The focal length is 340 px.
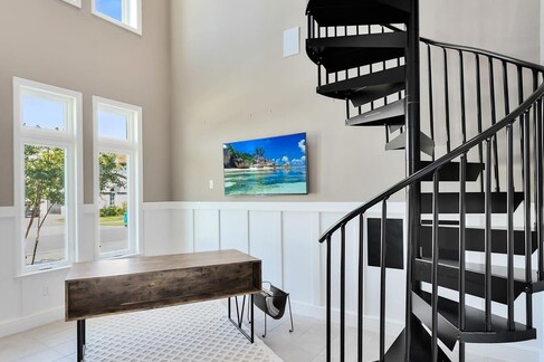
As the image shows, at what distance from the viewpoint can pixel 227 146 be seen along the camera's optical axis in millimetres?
4479

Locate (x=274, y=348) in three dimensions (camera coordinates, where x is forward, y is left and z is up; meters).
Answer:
(2.89, -0.02, -1.42)

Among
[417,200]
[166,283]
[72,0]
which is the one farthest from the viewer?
[72,0]

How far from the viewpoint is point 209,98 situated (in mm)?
4742

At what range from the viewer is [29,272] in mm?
3537

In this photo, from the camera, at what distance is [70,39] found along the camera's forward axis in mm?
3997

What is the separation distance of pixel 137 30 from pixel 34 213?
2789mm

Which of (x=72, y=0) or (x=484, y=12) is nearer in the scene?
(x=484, y=12)

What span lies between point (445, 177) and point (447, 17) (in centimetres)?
166

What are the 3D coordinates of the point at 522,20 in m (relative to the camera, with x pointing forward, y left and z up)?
(2.74, -1.93, 1.24)

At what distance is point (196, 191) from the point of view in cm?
487

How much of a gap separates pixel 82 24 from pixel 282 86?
2524mm

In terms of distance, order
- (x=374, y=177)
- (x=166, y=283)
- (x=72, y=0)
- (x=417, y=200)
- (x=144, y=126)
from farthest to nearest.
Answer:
(x=144, y=126), (x=72, y=0), (x=374, y=177), (x=166, y=283), (x=417, y=200)

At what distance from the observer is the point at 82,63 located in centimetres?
409

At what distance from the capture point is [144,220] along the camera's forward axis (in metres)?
4.80

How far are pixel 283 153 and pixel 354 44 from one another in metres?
1.78

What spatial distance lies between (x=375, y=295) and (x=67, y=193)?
3.59m

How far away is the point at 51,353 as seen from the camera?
2818 millimetres

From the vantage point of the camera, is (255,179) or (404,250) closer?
(404,250)

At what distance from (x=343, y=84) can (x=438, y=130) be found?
1.10 meters

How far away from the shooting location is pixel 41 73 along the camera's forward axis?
3689 mm

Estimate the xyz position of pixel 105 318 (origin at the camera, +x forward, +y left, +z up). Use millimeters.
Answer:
(3526, 1743, -1445)

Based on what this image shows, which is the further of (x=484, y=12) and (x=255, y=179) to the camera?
(x=255, y=179)
